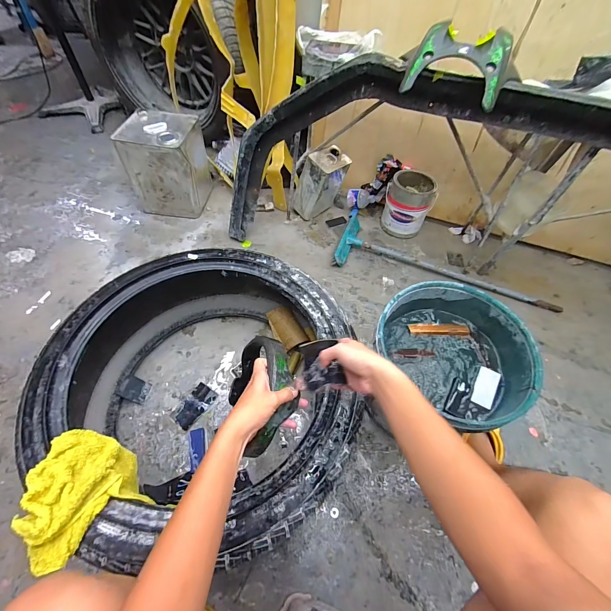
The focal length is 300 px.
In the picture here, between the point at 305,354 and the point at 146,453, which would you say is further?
the point at 146,453

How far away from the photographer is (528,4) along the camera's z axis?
2.692 ft

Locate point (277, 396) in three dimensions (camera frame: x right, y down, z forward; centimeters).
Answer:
(-4.1, 13.3, 44.3)

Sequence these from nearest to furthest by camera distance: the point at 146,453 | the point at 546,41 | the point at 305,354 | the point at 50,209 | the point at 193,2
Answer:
the point at 305,354
the point at 146,453
the point at 546,41
the point at 193,2
the point at 50,209

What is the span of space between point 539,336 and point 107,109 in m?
2.32

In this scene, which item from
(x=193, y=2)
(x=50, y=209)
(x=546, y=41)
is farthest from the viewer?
(x=50, y=209)

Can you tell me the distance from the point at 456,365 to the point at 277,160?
40.37 inches

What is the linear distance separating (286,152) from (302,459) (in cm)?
114.0

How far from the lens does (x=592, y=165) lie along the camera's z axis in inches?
43.56

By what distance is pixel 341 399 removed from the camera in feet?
1.94

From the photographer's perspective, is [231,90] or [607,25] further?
[231,90]

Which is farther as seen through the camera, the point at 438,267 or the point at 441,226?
the point at 441,226

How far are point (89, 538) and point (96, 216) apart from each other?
3.837 ft

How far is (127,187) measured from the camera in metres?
1.34

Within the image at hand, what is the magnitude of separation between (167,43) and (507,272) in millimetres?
1514

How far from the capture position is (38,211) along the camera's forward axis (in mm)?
1225

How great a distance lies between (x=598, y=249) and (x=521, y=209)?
515mm

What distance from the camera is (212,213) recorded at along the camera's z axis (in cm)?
127.2

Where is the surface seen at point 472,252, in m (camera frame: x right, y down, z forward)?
(0.662, -0.212, 1.206)

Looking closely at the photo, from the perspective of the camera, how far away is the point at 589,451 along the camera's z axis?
2.642 feet

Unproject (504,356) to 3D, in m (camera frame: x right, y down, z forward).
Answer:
(0.436, 0.111, 0.663)

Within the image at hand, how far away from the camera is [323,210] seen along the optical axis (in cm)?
130.3

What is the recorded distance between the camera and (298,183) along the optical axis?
1234mm
